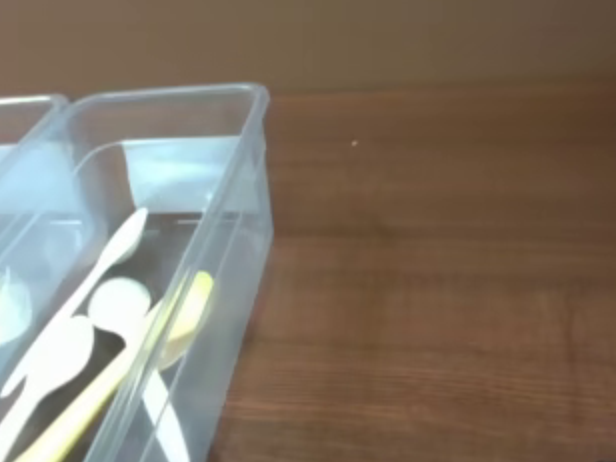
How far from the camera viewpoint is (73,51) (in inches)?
24.91

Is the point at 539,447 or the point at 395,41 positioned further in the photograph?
the point at 395,41

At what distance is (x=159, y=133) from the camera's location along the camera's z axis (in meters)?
0.414

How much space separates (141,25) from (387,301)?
1.282 ft

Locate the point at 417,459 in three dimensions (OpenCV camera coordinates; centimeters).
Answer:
(4.7, 9.9, 28.2)

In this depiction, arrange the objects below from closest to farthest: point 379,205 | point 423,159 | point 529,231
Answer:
point 529,231 < point 379,205 < point 423,159

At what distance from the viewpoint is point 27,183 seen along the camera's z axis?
15.50 inches

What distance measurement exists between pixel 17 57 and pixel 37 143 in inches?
12.28

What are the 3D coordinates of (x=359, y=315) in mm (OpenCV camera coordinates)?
(27, 47, 360)

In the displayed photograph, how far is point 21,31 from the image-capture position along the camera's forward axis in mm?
627

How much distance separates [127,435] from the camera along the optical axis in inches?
8.17

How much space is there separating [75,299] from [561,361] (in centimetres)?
27.8

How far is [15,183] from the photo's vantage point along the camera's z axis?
385mm

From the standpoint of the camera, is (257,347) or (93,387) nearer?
(93,387)

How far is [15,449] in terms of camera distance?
0.995 feet

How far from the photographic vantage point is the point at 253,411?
1.024 feet

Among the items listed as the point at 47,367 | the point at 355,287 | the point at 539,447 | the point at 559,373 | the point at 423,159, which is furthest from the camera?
the point at 423,159

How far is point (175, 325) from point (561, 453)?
0.561 feet

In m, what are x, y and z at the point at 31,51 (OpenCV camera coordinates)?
(-0.279, -0.181, 0.639)

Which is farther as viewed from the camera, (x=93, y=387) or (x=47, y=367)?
(x=47, y=367)

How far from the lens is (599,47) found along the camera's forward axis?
564mm

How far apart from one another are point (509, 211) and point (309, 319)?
0.156 m

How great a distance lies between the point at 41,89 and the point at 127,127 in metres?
0.306
